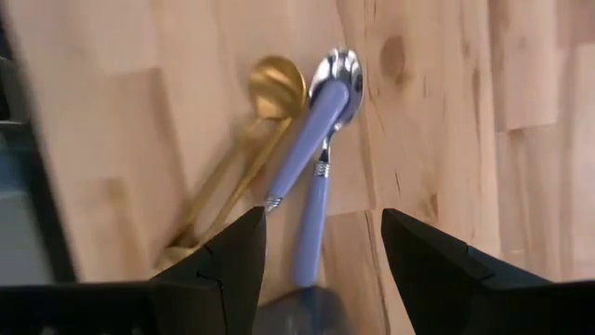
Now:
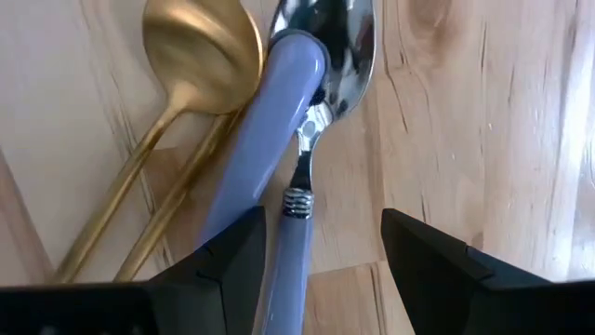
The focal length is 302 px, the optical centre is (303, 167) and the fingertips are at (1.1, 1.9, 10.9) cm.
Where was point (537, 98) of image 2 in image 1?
[461, 114]
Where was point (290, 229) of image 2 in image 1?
[317, 183]
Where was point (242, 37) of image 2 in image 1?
[296, 82]
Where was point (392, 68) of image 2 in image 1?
[373, 96]
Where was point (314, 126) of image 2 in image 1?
[334, 128]
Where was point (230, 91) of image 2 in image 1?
[289, 109]
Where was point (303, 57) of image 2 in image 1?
[339, 91]
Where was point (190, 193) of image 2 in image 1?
[264, 164]
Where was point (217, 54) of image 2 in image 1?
[284, 90]
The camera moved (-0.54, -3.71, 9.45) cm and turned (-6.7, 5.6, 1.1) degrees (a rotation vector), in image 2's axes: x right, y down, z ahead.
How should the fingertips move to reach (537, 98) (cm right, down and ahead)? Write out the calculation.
Match in image 1: (461, 114)
Lens distortion: small
Corrected for the turn = (461, 114) rotated by (6.7, -5.6, -1.1) degrees = (428, 77)
Parallax in x = 428 − 537 = -109 px
Pixels from centre = 428 − 303 = 125 px
Depth = (focal length × move right − pixels from centre × move ahead) / parallax = (302 × (-0.54) − 125 × 9.45) / (-109) = (-163.08 − 1181.25) / (-109) = -1344.33 / (-109) = 12.3 cm
Right of the camera = (x − centre x) × depth / focal length = (537 − 303) × 12.3 / 302 = 9.5 cm
Down from the camera = (y − centre y) × depth / focal length = (98 − 167) × 12.3 / 302 = -2.8 cm
Offset = (right, down, depth) − fingertips = (9.5, -2.8, 12.3) − (1.1, 1.9, 10.9) = (8.4, -4.7, 1.4) cm
If I closed now, would that point be between the fingertips? no
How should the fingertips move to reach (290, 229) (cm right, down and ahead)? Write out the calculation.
Match in image 1: (317, 183)
Lens distortion: small
Corrected for the turn = (317, 183) rotated by (6.7, -5.6, -1.1) degrees = (287, 148)
Parallax in y = 148 − 229 = -81 px
Pixels from centre = 148 − 167 = -19 px
Depth = (focal length × move down − pixels from centre × move ahead) / parallax = (302 × (-3.71) − (-19) × 9.45) / (-81) = (-1120.42 − (-179.55)) / (-81) = -940.87 / (-81) = 11.6 cm
Right of the camera = (x − centre x) × depth / focal length = (290 − 303) × 11.6 / 302 = -0.5 cm
Down from the camera = (y − centre y) × depth / focal length = (229 − 167) × 11.6 / 302 = 2.4 cm
Offset = (right, down, depth) − fingertips = (-0.5, 2.4, 11.6) − (1.1, 1.9, 10.9) = (-1.6, 0.5, 0.7) cm
If I closed now, would that point be between the fingertips? yes
